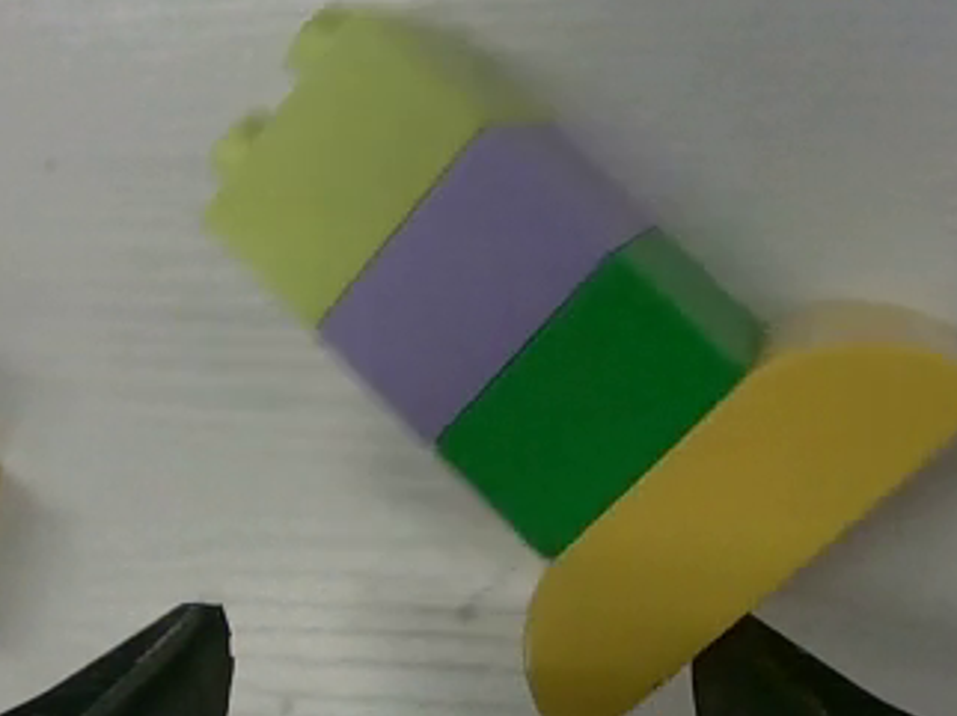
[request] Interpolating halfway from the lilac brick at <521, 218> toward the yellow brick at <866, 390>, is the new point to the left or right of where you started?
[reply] right
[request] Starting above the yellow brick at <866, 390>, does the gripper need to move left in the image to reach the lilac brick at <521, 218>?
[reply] yes
